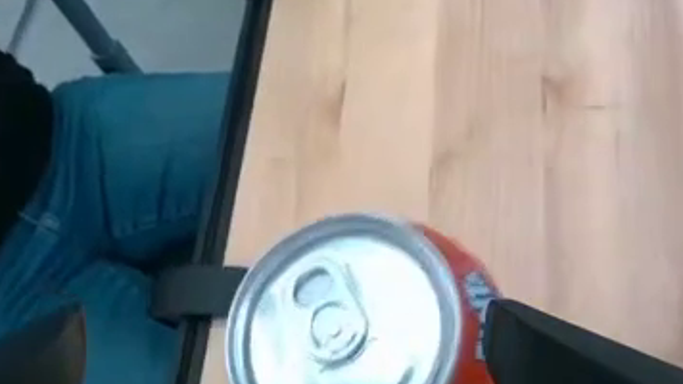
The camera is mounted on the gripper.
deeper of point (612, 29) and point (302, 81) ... point (302, 81)
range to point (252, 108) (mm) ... 348
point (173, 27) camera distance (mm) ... 1753
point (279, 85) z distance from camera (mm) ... 347
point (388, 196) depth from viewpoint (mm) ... 286
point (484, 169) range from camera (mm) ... 274
